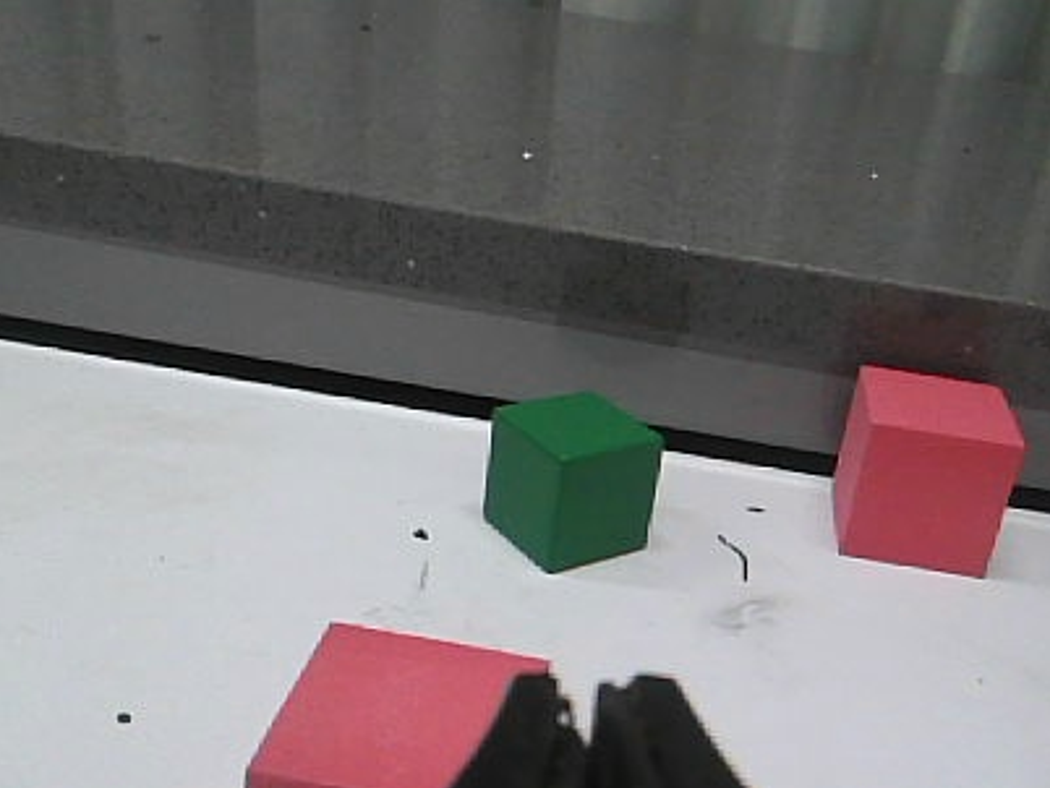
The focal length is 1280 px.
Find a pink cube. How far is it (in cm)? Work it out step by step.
Location: (933, 444)
Edge pixels: (912, 565), (943, 380)
Apparent span = sqrt((943 - 912)^2 + (565 - 380)^2) = 188 px
Real span ≈ 7.9 cm
Depth = focal length * real span / apparent span = 1280 * 7.9 / 188 = 53.8 cm
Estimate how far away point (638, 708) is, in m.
0.11
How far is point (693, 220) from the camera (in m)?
0.58
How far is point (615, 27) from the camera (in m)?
1.08
